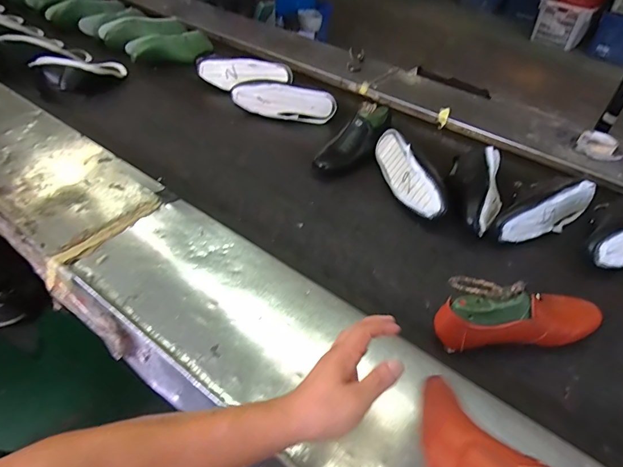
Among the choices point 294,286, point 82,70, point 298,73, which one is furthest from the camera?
point 298,73

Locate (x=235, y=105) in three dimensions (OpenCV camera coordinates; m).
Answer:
(-0.211, -0.356, 1.130)

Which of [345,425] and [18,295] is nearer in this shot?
[345,425]

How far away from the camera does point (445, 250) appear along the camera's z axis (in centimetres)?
75.9

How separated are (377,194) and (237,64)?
2.076 feet

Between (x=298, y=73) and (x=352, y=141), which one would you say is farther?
(x=298, y=73)

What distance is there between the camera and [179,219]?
729 millimetres

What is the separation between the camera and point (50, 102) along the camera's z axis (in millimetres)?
1155

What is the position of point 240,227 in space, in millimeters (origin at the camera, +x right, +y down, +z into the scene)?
(-131, -11, 746)

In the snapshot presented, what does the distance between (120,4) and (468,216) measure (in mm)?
1523

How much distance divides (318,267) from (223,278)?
0.163 metres

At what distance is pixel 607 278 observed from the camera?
69.7 centimetres

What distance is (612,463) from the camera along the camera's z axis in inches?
18.41

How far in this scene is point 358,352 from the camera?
1.246 ft

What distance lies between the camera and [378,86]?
1210 mm

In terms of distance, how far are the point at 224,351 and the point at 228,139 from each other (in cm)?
58.6

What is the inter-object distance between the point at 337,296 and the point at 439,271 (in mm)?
213

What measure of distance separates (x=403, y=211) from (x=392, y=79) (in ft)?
2.009

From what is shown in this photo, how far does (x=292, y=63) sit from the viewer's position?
1.287m

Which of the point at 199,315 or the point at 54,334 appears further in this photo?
the point at 54,334

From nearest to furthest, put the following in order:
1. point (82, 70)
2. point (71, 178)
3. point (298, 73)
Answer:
1. point (71, 178)
2. point (82, 70)
3. point (298, 73)

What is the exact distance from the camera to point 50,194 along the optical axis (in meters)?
0.791

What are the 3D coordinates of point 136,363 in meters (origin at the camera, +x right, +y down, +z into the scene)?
(-0.237, 0.178, 0.544)
